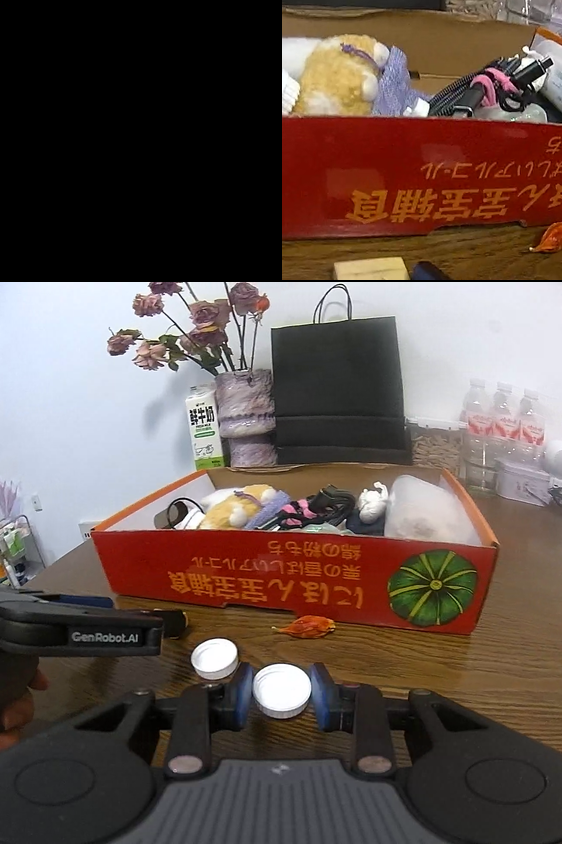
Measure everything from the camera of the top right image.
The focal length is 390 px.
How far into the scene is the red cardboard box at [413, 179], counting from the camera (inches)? 6.6in
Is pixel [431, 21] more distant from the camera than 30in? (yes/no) no
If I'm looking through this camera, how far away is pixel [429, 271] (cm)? 13.3cm
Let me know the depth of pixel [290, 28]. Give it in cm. 32.9cm
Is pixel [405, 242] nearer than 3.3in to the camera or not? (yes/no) no
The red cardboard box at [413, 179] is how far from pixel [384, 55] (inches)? 5.4in
